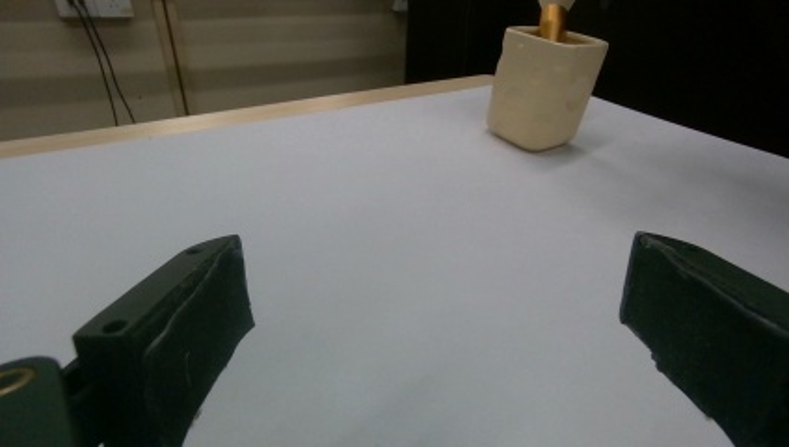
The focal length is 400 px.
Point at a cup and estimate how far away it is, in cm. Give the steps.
Pixel: (544, 88)
Edges: (528, 150), (555, 43)
Apparent span = √((555 - 528)² + (150 - 43)²) = 110 px
Physical span ≈ 10.2 cm
Depth = focal length × physical span / apparent span = 400 × 10.2 / 110 = 37.1 cm
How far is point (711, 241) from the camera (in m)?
0.317
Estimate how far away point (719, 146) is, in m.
0.495
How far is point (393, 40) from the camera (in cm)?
172.5
